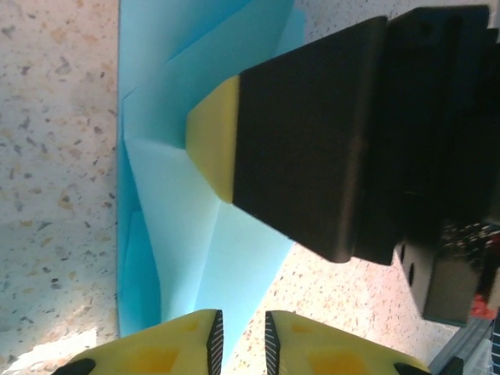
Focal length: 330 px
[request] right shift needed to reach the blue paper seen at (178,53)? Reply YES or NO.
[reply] NO.
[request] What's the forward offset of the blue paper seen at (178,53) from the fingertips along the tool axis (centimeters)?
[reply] Something like 6 centimeters.
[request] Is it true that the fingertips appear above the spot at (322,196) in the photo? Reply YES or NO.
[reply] NO.
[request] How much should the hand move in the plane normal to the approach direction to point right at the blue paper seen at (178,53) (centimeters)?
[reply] Go 2 centimeters to the left and 7 centimeters up.
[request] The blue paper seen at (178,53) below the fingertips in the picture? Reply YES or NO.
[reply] NO.
